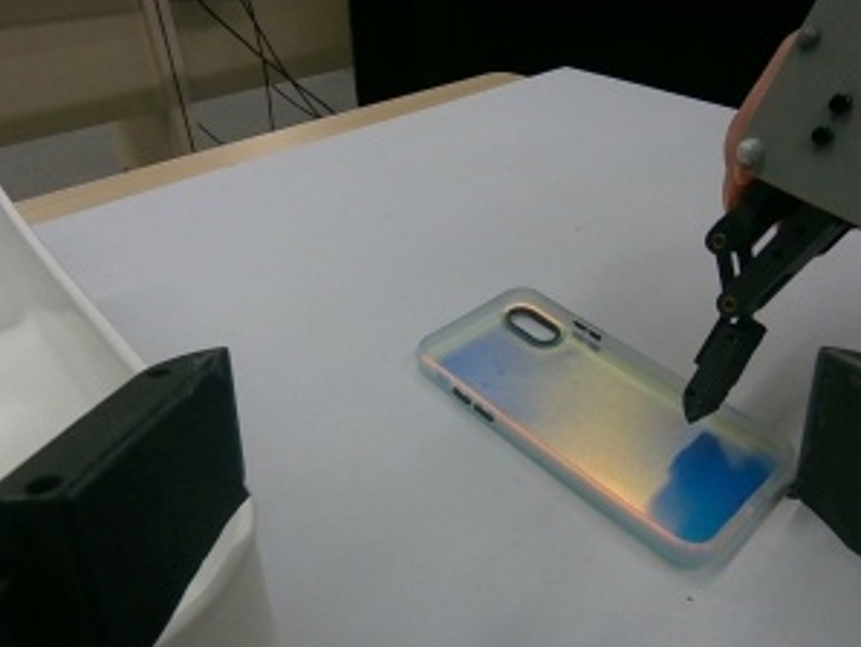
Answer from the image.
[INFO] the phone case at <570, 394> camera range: 26.4 cm
